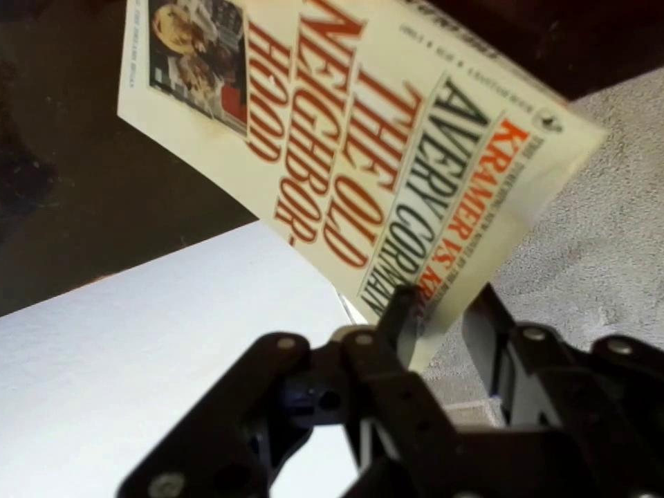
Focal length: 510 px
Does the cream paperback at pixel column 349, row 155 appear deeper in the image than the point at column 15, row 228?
no
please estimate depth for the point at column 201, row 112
about 20.3 cm
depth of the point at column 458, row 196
about 14.5 cm
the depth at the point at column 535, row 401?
about 9.9 cm
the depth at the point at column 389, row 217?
about 16.4 cm
